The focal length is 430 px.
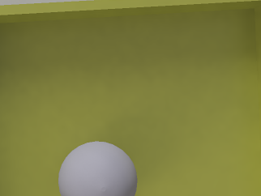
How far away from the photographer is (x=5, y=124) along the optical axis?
25.2 cm

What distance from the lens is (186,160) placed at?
276 millimetres

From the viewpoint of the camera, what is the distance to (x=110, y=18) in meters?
0.265

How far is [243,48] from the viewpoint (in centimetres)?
28.3

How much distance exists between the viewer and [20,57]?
254 millimetres
